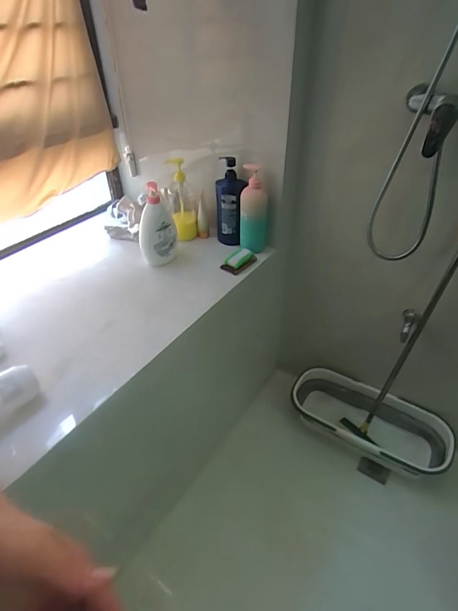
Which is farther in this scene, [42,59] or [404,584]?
[404,584]

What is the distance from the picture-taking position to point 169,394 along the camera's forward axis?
3.392 feet

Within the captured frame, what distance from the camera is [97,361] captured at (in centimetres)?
85.9

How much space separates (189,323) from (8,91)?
0.783 meters

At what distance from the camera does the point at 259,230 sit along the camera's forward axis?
120.8 centimetres

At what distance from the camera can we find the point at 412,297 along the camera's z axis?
3.788 ft

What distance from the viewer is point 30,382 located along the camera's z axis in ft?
2.369

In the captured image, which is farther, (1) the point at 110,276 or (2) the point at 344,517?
(2) the point at 344,517

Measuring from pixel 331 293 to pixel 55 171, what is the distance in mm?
986

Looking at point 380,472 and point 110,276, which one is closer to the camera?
point 110,276

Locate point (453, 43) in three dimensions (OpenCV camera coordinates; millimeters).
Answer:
(472, -552, 781)

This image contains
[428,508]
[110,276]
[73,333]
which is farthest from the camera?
[428,508]

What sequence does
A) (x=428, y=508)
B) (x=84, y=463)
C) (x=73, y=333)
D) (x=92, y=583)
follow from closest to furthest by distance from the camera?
1. (x=92, y=583)
2. (x=84, y=463)
3. (x=73, y=333)
4. (x=428, y=508)

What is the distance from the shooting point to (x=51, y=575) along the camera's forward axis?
23.1 centimetres

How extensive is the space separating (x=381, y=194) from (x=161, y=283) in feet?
2.170

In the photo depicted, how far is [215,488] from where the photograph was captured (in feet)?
4.883

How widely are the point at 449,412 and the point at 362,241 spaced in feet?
2.386

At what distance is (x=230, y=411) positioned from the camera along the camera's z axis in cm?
151.0

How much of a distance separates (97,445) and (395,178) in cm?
100.0

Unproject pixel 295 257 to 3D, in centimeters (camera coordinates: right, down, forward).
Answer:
(22.0, -15.8, 122.8)

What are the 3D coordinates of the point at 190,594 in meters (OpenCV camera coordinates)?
(-0.139, 1.040, 1.336)

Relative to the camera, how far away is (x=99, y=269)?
1129 mm

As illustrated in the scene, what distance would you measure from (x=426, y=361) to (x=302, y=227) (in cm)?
68.0
